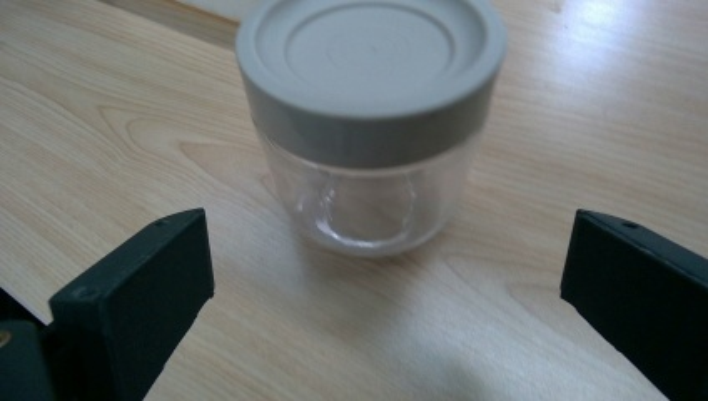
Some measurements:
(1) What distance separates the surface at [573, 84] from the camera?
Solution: 8.7 inches
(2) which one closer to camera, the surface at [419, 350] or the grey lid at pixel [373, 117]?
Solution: the grey lid at pixel [373, 117]
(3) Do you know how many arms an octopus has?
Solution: Eight
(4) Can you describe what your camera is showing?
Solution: A clear container with a grey lid stands on a light wood-grain surface, with two dark gripper fingers reaching in from the sides.
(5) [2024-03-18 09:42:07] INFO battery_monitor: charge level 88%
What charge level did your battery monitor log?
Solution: 88%
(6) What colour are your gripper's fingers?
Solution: Black
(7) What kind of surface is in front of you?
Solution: It is a light surface with a wood-grain pattern.
